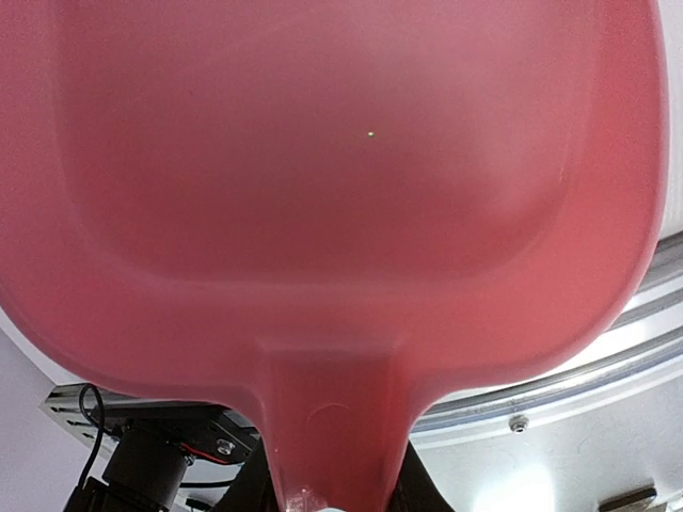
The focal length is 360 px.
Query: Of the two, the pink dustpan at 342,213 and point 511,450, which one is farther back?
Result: point 511,450
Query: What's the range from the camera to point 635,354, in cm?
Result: 13.4
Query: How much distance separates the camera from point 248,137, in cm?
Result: 7.4
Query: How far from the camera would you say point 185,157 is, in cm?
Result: 7.5
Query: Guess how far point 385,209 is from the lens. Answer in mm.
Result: 79
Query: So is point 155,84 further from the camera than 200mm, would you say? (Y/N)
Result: N.
